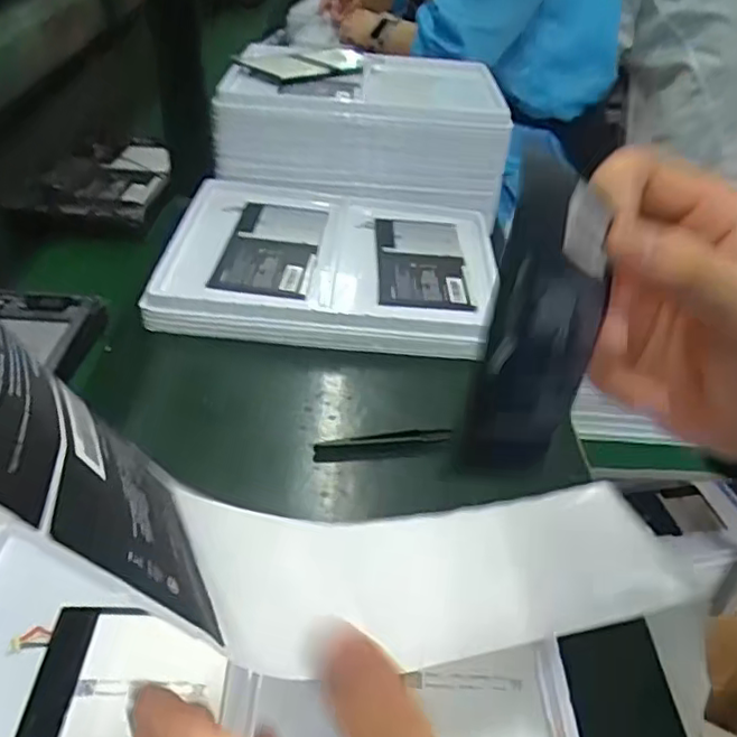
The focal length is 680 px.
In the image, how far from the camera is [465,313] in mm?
610

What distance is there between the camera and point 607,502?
43.8 cm

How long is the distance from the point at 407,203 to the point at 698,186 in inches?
20.90

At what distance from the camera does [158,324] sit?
59.6cm

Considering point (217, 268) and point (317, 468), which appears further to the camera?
point (217, 268)

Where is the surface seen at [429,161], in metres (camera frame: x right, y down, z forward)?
(0.068, -0.232, 0.759)

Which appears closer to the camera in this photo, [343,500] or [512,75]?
[343,500]

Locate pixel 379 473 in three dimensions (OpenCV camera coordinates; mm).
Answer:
(8, 76, 491)

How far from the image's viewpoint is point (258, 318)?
1.939 ft

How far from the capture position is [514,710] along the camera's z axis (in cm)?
33.6

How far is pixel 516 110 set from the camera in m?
1.122

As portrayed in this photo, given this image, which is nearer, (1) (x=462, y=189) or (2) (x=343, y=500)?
(2) (x=343, y=500)

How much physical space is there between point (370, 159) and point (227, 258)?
208 millimetres

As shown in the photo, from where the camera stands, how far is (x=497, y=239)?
2.560 feet

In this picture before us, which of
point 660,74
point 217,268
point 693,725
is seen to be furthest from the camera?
point 660,74

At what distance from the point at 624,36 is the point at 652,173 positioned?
1383 millimetres

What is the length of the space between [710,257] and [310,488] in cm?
31.9

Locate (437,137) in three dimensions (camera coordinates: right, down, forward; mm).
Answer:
(77, -258, 754)

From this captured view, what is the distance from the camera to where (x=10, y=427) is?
171 mm

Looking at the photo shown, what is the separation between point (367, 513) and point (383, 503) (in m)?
0.013

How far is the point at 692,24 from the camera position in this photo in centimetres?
146.3

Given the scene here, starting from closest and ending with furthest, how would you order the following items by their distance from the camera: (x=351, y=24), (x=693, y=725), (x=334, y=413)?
1. (x=334, y=413)
2. (x=693, y=725)
3. (x=351, y=24)

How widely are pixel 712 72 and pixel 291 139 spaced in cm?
102.8
